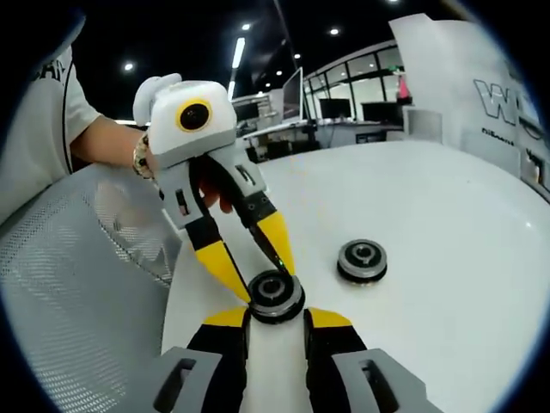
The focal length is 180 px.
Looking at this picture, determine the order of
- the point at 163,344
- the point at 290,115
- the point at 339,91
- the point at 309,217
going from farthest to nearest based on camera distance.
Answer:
1. the point at 339,91
2. the point at 290,115
3. the point at 309,217
4. the point at 163,344

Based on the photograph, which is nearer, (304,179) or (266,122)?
(304,179)

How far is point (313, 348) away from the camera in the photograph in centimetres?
6.8

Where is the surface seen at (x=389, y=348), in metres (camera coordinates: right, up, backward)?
(0.073, -0.083, -0.079)

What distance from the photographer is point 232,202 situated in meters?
0.149

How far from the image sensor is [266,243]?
0.131 metres

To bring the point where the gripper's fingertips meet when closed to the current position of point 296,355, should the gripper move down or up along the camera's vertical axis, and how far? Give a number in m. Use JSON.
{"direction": "down", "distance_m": 0.026}

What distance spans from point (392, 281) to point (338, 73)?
4.673 metres

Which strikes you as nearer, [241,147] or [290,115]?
[241,147]

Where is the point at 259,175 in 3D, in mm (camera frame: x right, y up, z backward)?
(-14, 37, -148)

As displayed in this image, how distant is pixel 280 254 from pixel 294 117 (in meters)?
0.746

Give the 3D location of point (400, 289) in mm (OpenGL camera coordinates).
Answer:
(100, -56, -115)

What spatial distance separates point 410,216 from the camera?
0.192m

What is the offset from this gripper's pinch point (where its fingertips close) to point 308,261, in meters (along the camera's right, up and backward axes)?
(0.026, 0.023, -0.044)

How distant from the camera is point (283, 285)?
12.2 centimetres

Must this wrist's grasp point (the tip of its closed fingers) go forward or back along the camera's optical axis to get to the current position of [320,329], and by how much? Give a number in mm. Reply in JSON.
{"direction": "back", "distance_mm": 47}

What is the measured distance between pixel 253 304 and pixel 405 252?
0.489ft

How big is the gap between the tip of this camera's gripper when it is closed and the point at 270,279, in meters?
0.021

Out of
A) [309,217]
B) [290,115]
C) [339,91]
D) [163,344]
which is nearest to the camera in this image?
[163,344]

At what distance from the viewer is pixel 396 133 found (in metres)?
1.595

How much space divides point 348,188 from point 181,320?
0.306 meters

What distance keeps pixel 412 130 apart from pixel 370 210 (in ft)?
5.604

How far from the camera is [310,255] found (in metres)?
0.175

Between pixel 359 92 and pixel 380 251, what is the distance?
414.0 centimetres

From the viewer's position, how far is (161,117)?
0.091 m

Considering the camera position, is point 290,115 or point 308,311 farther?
point 290,115

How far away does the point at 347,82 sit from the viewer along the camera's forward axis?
2934mm
